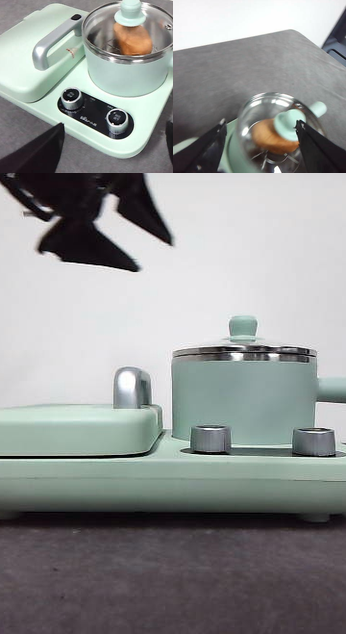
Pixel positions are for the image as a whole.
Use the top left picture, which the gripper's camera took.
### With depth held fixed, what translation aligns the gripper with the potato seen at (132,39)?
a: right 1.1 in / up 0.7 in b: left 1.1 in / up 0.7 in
a

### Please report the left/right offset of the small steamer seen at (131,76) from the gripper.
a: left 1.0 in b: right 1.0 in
b

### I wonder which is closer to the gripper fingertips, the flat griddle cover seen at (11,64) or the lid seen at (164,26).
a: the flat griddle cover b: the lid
b

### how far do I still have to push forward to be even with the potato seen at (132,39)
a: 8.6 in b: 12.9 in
a

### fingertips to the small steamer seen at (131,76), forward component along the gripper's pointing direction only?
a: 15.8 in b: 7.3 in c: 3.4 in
b

